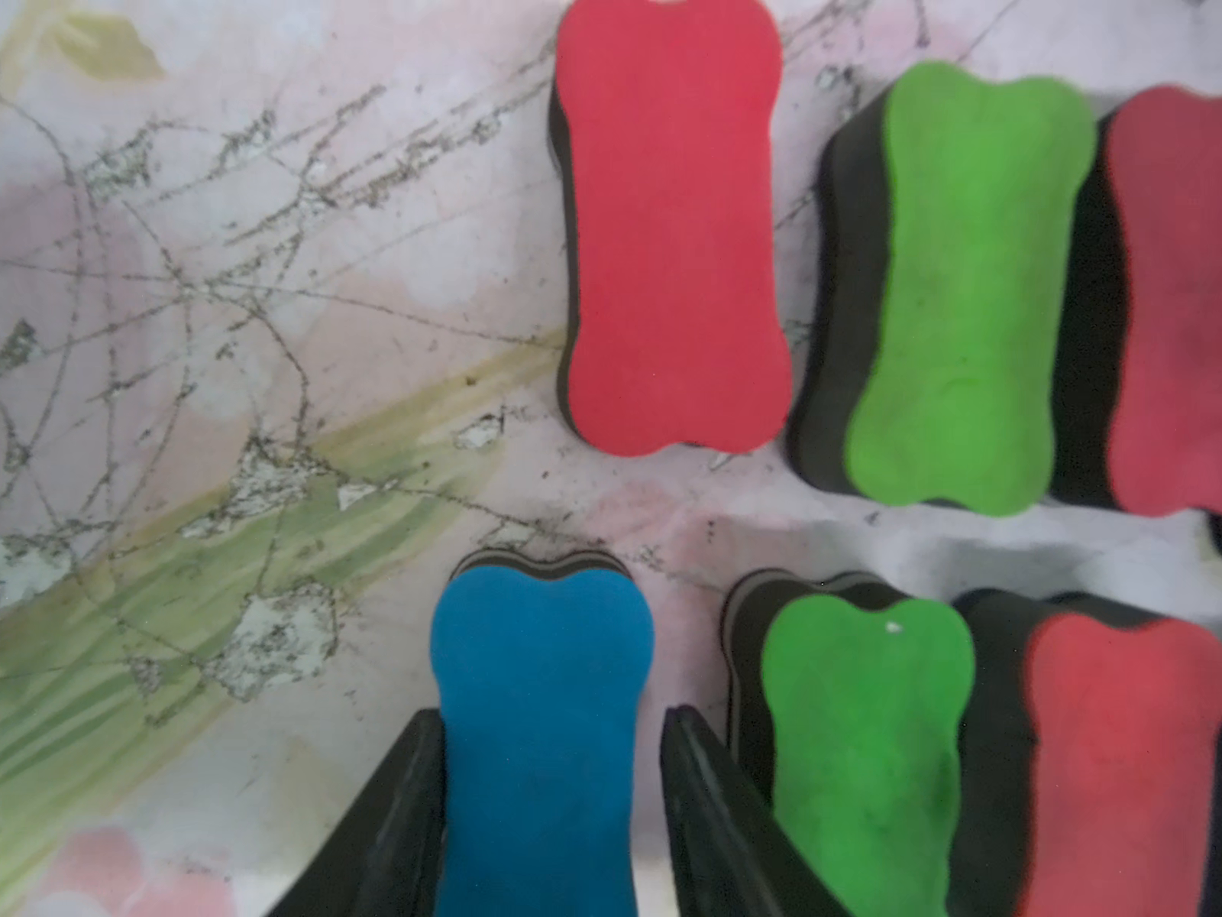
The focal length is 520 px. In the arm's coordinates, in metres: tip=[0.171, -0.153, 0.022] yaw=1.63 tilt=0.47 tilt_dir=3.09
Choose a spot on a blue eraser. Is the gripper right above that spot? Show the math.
Blue eraser: pixel (538, 715)
Spot straight below the gripper: (555, 737)
Error right in the image ≈ -0.004 m
Error up in the image ≈ 0.008 m
Image right, in the arm's axes = (cos(yaw), sin(yaw)) = (cos(1.63), sin(1.63)) = (-0.059, 0.998)
Image up, in the arm's axes = (-sin(yaw), cos(yaw)) = (-0.998, -0.059)
Move = error right · image right + error up · image up = -0.004 · (-0.059, 0.998) + 0.008 · (-0.998, -0.059) = (-0.008, -0.004) m
New position = tip + move = (0.171, -0.153) + (-0.008, -0.004) = (0.163, -0.157) m
Distance to move = √((-0.008)² + (-0.004)²) = 0.009 m
Lined up (within 0.02 m)? 0.009 < 0.02, so yes
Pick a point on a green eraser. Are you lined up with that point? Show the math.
Green eraser: pixel (863, 715)
Spot straight below the gripper: (555, 737)
Error right in the image ≈ 0.054 m
Error up in the image ≈ 0.007 m
Image right, in the arm's axes = (cos(yaw), sin(yaw)) = (cos(1.63), sin(1.63)) = (-0.059, 0.998)
Image up, in the arm's axes = (-sin(yaw), cos(yaw)) = (-0.998, -0.059)
Move = error right · image right + error up · image up = 0.054 · (-0.059, 0.998) + 0.007 · (-0.998, -0.059) = (-0.010, 0.053) m
New position = tip + move = (0.171, -0.153) + (-0.010, 0.053) = (0.161, -0.100) m
Distance to move = √((-0.010)² + 0.053²) = 0.054 m
Lined up (within 0.02 m)? 0.054 ≥ 0.02, so no
